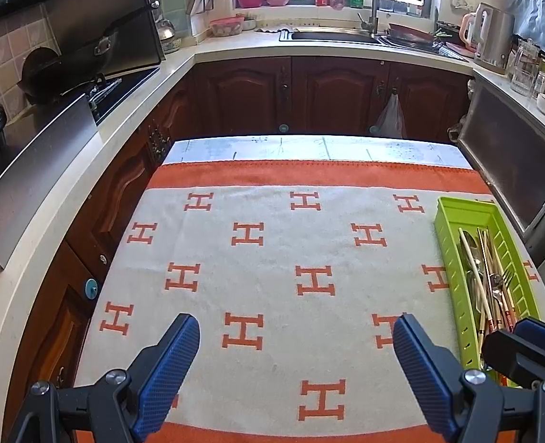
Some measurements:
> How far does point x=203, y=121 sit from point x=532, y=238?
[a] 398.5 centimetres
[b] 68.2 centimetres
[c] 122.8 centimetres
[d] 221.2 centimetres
c
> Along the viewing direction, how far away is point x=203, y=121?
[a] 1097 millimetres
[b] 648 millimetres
a
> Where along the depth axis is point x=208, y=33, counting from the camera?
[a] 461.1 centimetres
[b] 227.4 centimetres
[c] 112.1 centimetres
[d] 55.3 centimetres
c
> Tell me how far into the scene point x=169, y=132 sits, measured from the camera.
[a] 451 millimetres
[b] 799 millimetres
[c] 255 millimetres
b
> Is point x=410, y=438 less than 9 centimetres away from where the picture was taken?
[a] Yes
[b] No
b
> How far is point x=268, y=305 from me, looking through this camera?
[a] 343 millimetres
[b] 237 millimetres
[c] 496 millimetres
a
